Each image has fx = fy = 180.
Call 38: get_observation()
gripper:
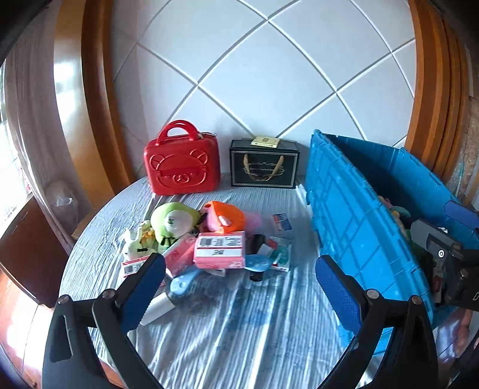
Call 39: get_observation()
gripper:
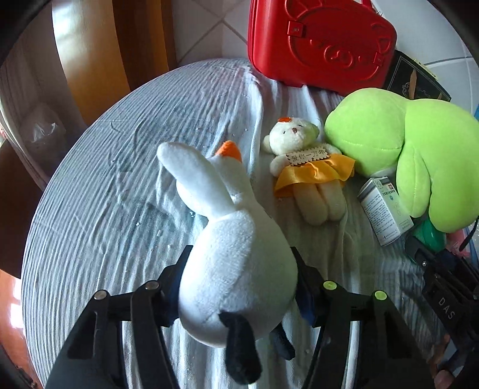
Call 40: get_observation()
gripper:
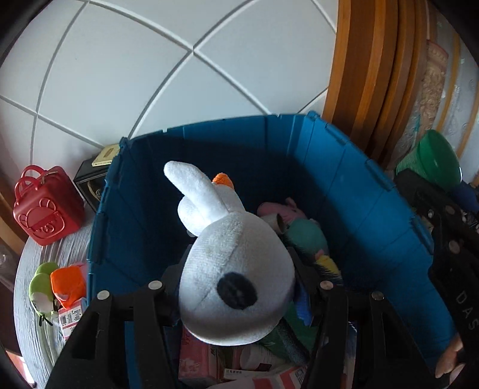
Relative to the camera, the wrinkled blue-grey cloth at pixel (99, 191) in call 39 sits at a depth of 15.7cm.
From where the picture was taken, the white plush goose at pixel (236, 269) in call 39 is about 7.0cm away.
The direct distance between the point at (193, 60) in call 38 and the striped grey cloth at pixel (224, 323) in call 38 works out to 92.6cm.
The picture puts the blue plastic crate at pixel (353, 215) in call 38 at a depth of 27.2cm.
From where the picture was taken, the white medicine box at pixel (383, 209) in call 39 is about 13.1cm away.
